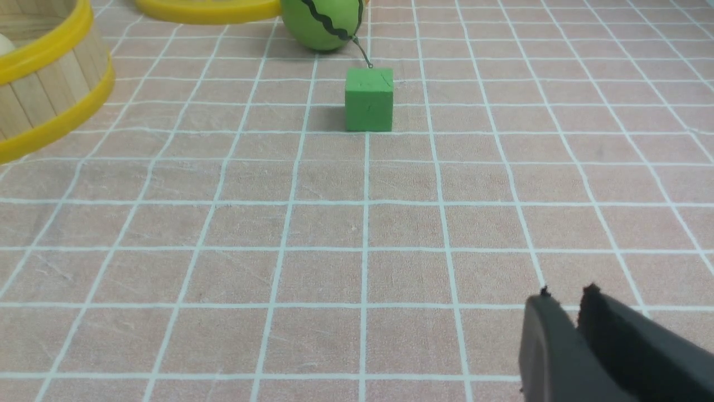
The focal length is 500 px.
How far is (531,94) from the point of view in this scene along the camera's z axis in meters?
0.414

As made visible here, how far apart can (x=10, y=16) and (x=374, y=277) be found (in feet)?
1.286

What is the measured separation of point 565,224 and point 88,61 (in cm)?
36.1

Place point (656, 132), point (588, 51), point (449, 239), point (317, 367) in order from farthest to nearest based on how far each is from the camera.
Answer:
point (588, 51) > point (656, 132) > point (449, 239) > point (317, 367)

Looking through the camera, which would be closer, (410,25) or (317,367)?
(317,367)

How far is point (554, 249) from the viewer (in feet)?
0.963

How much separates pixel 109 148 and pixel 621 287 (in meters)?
0.348

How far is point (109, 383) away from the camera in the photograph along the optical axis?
0.241 m

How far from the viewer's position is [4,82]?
33.2 centimetres

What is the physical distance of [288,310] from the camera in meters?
0.268

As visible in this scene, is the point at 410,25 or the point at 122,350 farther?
the point at 410,25

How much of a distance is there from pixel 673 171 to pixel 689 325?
127mm

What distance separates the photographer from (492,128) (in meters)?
0.381

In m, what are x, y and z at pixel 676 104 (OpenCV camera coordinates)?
(0.252, -0.081, 0.399)

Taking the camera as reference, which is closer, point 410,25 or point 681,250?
point 681,250

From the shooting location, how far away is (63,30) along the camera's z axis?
36.4 cm

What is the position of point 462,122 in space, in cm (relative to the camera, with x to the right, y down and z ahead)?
(8.2, -6.5, 38.8)

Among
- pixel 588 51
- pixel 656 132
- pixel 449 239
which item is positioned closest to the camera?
pixel 449 239

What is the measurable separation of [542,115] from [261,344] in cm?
27.4

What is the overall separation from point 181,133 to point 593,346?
34.4 centimetres

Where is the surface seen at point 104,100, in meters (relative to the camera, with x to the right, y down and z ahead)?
(-0.205, -0.087, 0.415)

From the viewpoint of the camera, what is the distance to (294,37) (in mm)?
498

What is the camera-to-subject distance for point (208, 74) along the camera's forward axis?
1.471ft
